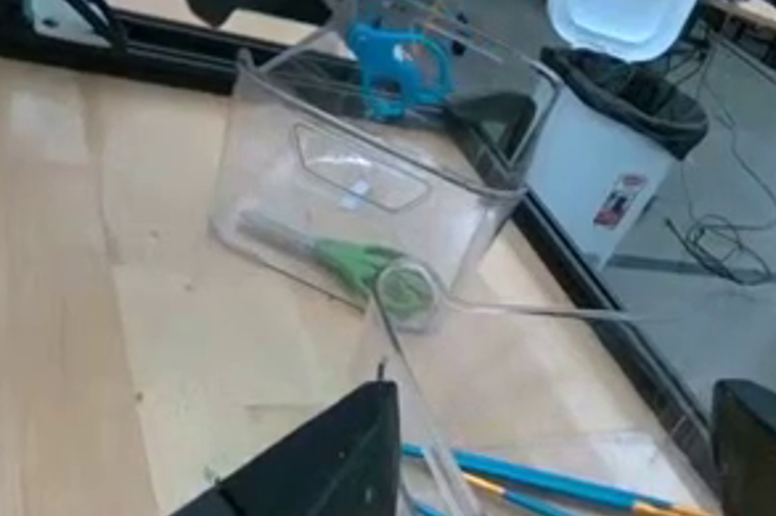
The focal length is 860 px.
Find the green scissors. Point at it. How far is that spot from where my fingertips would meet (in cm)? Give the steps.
Where the fingertips would meet: pixel (555, 412), depth ≈ 10.9 cm
Green scissors: pixel (356, 260), depth ≈ 49.6 cm
Forward = object depth − fingertip depth = 49.6 − 10.9 = 38.7 cm
Right of the fingertips ≈ -7.7 cm
Down from the fingertips ≈ -2.2 cm
Straight-line distance = √(forward² + right² + down²) = √(38.7² + (-7.7)² + (-2.2)²) = 39.5 cm
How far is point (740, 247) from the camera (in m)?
3.192
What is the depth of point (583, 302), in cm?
59.5
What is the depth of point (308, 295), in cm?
48.9
